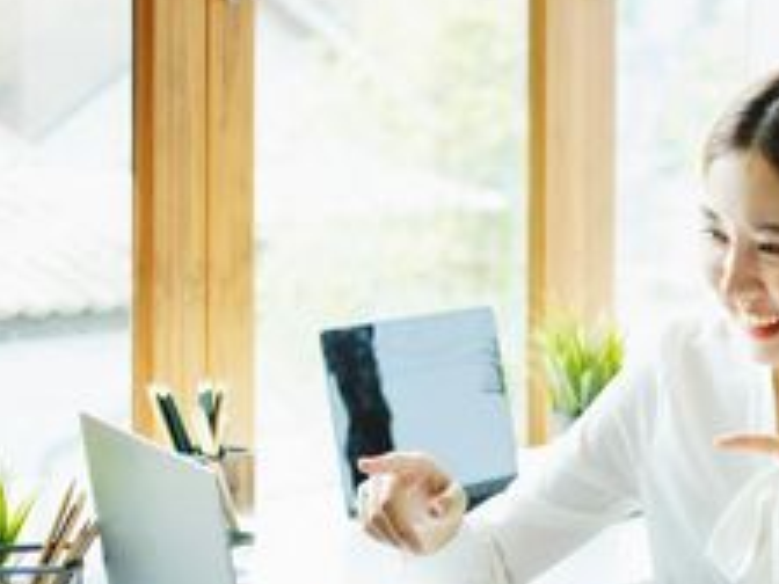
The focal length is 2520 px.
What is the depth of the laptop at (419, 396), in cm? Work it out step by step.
Edges: (440, 311), (472, 506)
Real size parallel to the image plane ≈ 22.0 cm
Size in the image = sqrt((472 - 440)^2 + (506 - 311)^2) = 198 px
Distance from the camera = focal length * real size / size in the image = 2520 * 22.0 / 198 = 280.0 cm
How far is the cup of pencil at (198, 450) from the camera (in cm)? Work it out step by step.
Edges: (202, 386), (235, 545)
Real size parallel to the image plane ≈ 17.1 cm
Size in the image = sqrt((235 - 202)^2 + (545 - 386)^2) = 162 px
Distance from the camera = focal length * real size / size in the image = 2520 * 17.1 / 162 = 266.0 cm
